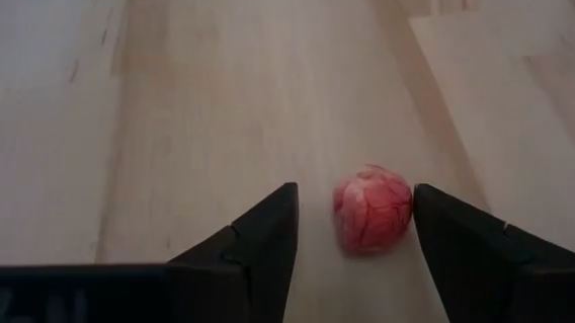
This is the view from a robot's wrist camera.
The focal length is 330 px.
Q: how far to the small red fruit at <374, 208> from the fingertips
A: 0.4 inches
